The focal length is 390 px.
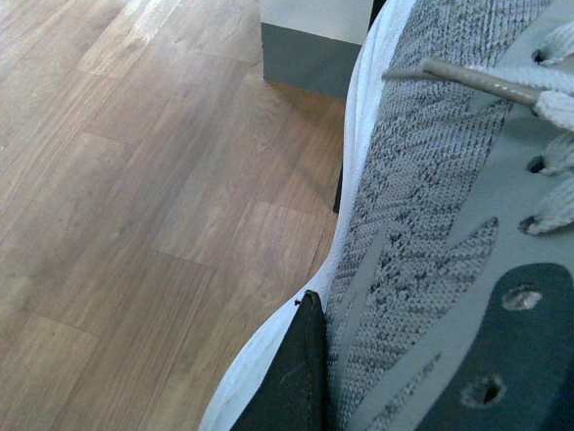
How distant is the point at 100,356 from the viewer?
49.5cm

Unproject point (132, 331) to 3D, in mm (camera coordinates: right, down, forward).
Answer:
(-202, 152, 509)

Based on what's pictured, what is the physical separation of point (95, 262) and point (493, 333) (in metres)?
0.590

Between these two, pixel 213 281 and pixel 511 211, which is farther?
pixel 213 281

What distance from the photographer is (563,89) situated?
0.228ft

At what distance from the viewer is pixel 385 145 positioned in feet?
0.312

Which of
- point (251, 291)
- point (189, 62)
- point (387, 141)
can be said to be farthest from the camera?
point (189, 62)

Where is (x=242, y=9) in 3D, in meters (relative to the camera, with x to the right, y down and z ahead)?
(-0.097, -0.451, 0.856)

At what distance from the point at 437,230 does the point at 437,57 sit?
0.048m

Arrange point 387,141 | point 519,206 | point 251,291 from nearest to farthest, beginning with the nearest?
point 519,206
point 387,141
point 251,291

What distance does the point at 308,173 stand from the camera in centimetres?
63.5

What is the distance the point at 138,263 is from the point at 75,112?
341 millimetres

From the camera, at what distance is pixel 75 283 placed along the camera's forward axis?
54.4 cm

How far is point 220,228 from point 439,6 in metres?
0.504

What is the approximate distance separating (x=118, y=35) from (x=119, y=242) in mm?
494

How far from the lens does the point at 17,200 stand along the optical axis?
0.614 meters

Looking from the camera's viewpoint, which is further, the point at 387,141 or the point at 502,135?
the point at 387,141

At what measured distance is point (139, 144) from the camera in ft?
2.191

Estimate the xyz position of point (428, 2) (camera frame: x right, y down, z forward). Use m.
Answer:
(0.040, -0.059, 0.109)

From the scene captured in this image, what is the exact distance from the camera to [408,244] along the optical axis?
0.076m

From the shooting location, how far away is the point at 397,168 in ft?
0.288

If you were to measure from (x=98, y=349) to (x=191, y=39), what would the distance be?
24.39 inches

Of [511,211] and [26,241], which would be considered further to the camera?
[26,241]
